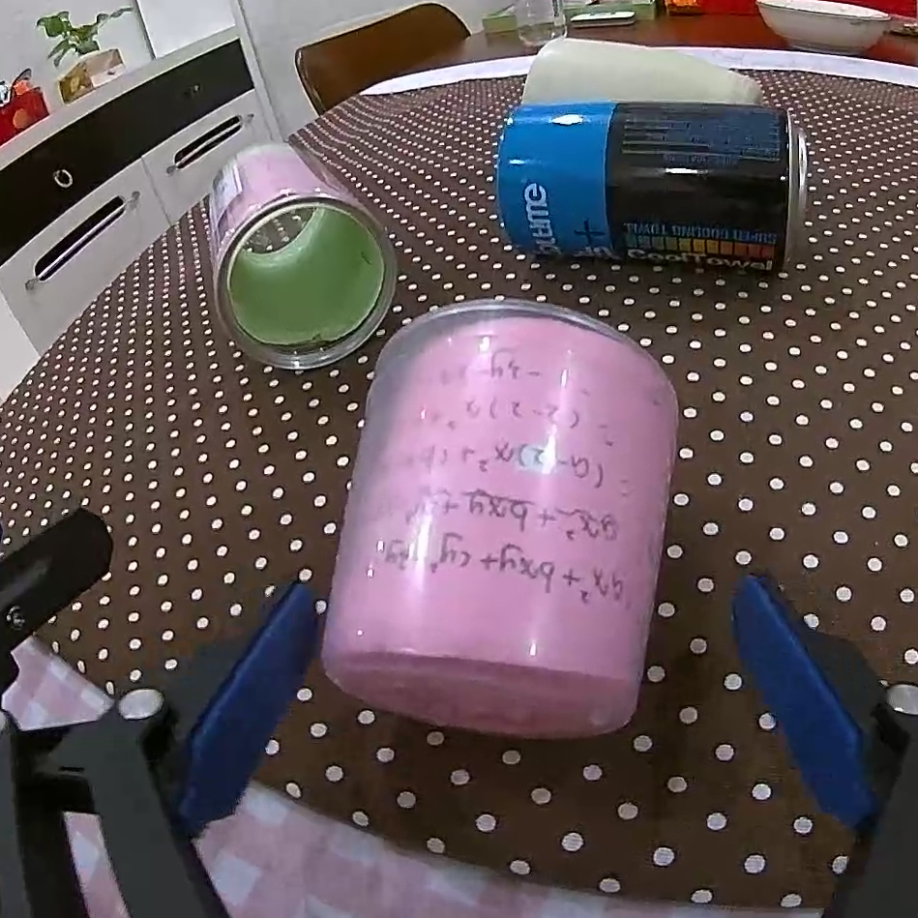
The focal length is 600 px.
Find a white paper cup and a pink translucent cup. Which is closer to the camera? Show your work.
White paper cup: at (572, 70), depth ≈ 24.5 cm
Pink translucent cup: at (497, 567), depth ≈ 8.6 cm
Depths: 8.6 < 24.5
Closer to the camera: pink translucent cup
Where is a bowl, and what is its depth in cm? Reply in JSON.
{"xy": [814, 25], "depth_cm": 50.5}
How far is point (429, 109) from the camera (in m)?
0.480
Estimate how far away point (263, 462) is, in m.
0.191
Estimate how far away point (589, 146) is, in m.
0.198
